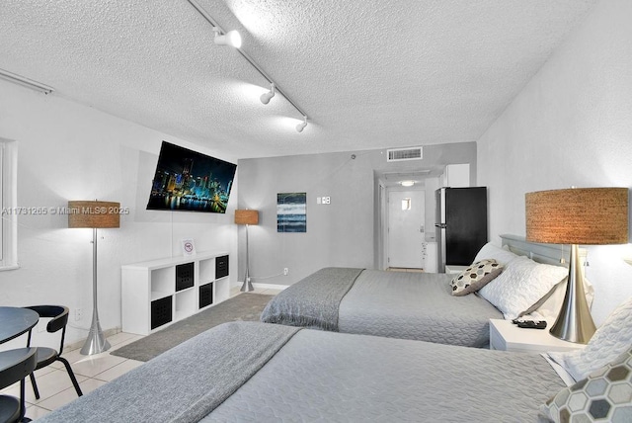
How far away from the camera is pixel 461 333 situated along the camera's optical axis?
1967 millimetres

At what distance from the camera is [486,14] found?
1.73 meters

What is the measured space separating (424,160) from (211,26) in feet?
12.5

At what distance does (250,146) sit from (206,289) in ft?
7.69

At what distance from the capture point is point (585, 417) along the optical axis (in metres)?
0.76

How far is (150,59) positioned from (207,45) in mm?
517

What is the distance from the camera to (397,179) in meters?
6.20

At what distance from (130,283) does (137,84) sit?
2241mm

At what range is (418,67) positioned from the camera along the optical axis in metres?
2.34

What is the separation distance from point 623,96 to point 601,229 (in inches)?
27.7

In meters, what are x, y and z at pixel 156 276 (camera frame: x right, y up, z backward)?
(-2.13, -0.86, -3.92)

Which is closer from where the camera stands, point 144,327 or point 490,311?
point 490,311

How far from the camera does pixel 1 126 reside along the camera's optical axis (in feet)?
8.19

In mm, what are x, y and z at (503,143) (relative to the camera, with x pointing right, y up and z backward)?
(2086, 754, -3273)

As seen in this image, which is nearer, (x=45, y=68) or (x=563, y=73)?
(x=563, y=73)

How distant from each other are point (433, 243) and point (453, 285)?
14.1 feet

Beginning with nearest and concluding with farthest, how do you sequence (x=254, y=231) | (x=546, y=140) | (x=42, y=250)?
(x=546, y=140), (x=42, y=250), (x=254, y=231)

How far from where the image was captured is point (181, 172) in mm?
4039

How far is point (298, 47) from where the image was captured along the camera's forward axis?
2072 millimetres

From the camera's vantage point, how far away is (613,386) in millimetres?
768

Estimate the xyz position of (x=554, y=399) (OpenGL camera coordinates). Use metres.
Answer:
(0.72, -0.57, -0.89)

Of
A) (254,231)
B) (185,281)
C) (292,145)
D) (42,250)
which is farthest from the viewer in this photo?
(254,231)

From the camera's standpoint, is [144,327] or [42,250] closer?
[42,250]
